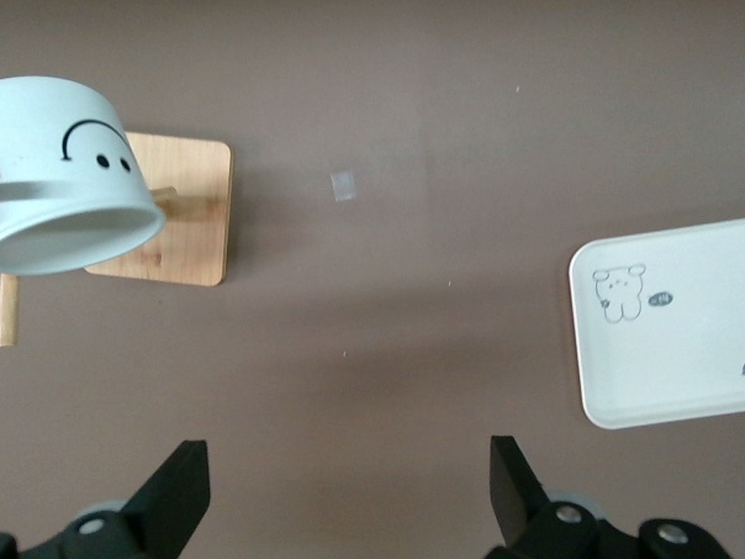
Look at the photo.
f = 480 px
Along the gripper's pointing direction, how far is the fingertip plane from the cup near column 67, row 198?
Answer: About 110mm.
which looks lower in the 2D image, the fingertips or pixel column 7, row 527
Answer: Pixel column 7, row 527.
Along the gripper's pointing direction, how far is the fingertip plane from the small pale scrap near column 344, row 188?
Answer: About 377mm.
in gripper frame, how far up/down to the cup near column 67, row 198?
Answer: Up 92mm.
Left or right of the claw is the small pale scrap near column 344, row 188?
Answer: Left.
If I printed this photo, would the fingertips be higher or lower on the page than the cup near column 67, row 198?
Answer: Lower.
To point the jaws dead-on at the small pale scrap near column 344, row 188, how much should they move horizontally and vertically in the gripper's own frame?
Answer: Left 32mm, then up 118mm.
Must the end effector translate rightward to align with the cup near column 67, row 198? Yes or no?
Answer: No.
